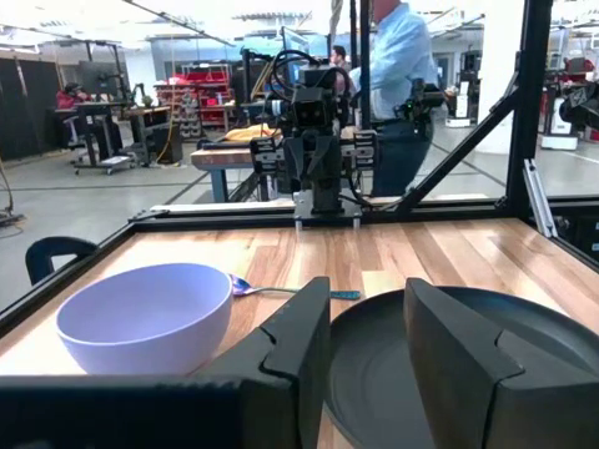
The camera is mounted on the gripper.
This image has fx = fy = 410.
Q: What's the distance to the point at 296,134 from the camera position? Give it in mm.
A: 612 millimeters.
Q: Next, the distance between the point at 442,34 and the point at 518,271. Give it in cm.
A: 445.5 centimeters.
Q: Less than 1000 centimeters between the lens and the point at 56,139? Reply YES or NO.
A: YES.
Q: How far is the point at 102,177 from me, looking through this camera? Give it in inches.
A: 208.2 inches.
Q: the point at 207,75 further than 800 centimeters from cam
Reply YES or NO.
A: NO.
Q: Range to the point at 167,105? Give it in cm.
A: 514.1 centimeters.
